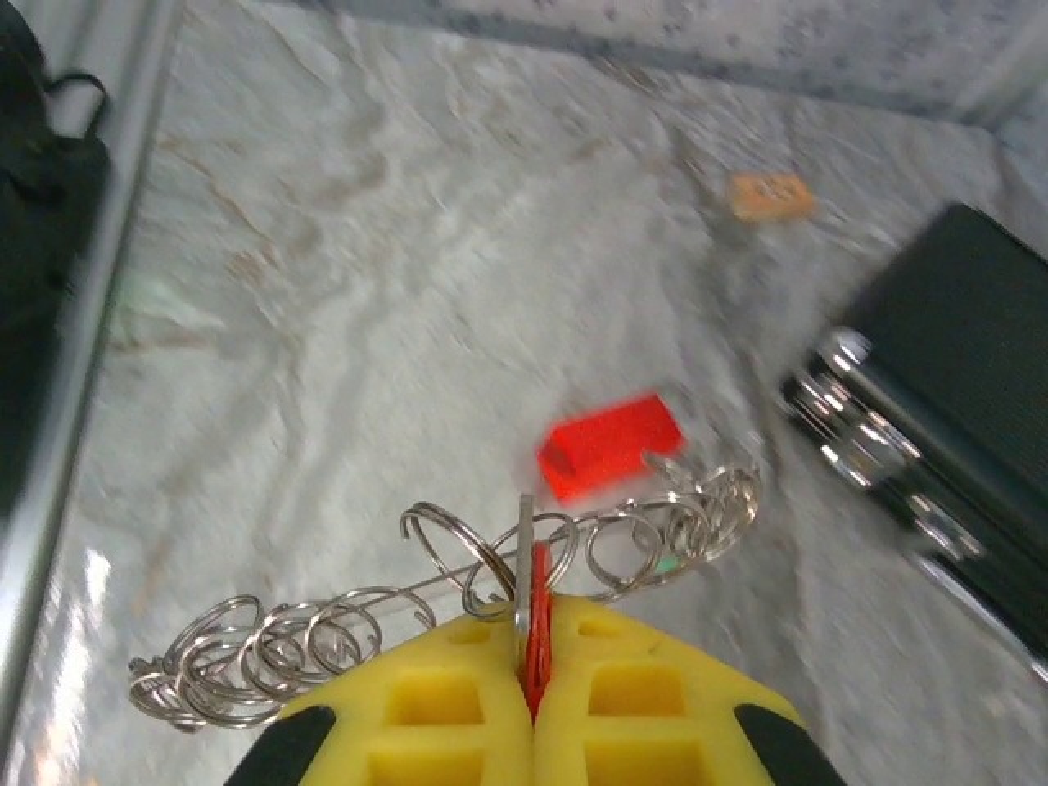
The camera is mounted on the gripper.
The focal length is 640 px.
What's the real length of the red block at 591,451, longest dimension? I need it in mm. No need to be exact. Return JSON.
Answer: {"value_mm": 67}
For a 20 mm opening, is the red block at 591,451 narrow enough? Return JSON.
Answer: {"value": false}
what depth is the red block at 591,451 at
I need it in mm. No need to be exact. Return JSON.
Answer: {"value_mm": 281}
